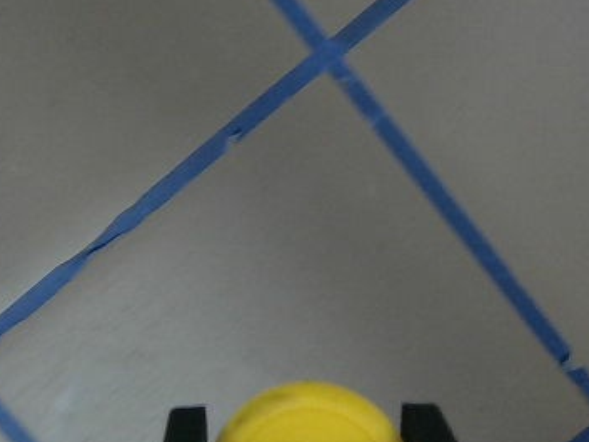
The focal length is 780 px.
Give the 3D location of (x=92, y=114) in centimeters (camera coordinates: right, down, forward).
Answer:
(-9.1, -4.8, 34.2)

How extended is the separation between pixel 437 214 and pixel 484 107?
0.055 meters

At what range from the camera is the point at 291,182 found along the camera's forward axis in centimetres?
36.4

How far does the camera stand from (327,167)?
0.365 metres

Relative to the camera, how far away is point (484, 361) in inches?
15.68

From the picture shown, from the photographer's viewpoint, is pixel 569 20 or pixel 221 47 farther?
pixel 569 20

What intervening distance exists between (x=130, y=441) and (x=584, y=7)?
0.981 ft

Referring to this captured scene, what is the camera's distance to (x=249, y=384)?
1.247ft

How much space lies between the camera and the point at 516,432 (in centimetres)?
40.9

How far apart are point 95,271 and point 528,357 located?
0.218 meters

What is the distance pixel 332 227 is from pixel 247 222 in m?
0.041

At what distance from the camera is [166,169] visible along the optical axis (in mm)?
353

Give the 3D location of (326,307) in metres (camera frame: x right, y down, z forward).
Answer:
(0.015, 0.042, 0.379)

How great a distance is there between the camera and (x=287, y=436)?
146 millimetres

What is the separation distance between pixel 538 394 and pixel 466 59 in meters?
0.173

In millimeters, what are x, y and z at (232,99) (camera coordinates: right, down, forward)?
(-28, -56, 351)

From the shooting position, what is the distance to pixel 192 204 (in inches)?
14.11

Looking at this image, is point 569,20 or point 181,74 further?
point 569,20

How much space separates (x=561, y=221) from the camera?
391 mm

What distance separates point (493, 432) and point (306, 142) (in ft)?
0.584
